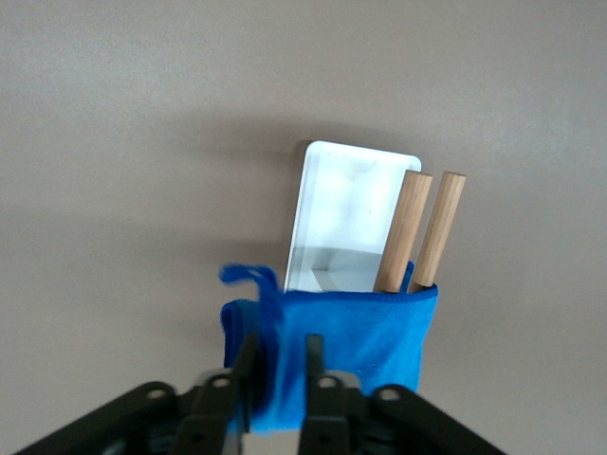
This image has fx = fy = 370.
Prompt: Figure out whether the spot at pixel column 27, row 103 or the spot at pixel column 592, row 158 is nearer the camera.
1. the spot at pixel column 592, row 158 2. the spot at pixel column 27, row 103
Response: 2. the spot at pixel column 27, row 103

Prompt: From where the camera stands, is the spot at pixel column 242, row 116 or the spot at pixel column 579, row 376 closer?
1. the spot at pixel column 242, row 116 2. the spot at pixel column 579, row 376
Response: 1. the spot at pixel column 242, row 116

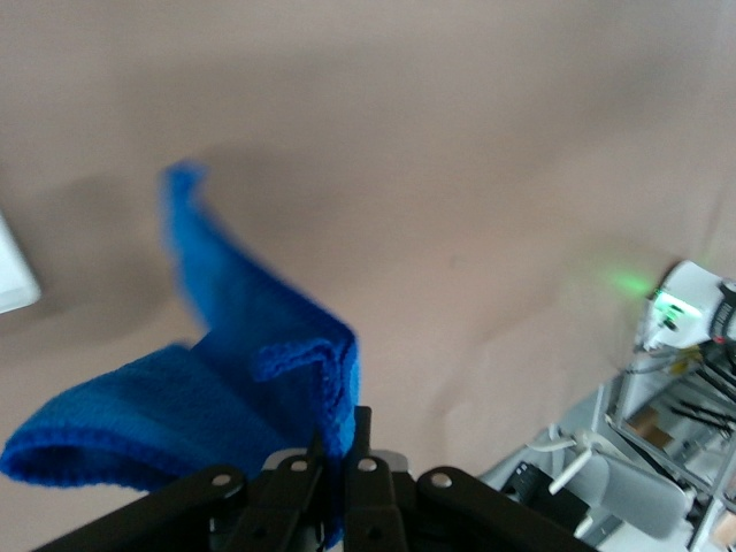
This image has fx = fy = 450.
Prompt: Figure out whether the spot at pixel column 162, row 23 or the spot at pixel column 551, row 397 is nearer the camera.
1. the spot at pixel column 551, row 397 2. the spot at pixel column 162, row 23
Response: 2. the spot at pixel column 162, row 23

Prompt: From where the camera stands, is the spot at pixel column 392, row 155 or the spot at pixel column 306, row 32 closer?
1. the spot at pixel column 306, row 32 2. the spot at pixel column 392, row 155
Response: 1. the spot at pixel column 306, row 32

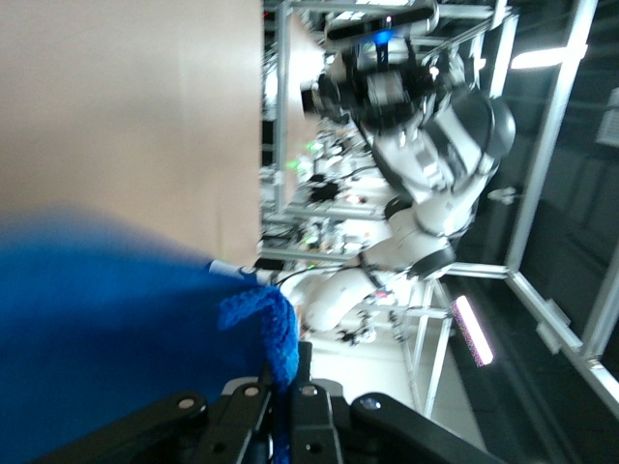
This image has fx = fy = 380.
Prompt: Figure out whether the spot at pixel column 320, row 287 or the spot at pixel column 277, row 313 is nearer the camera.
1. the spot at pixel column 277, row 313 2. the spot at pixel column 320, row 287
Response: 1. the spot at pixel column 277, row 313

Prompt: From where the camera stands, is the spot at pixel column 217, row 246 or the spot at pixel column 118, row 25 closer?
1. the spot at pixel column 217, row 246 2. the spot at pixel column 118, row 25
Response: 2. the spot at pixel column 118, row 25

